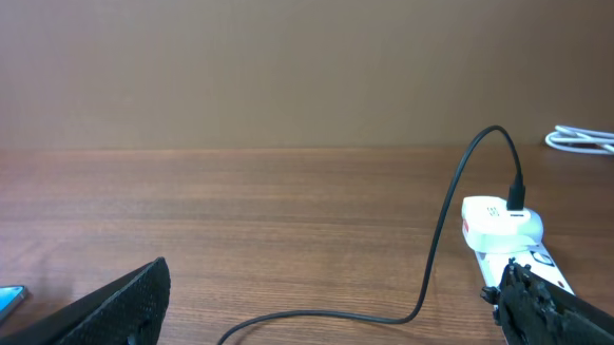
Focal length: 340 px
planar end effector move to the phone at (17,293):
31.4 cm left and 19.4 cm down
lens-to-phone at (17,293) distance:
33.6 cm
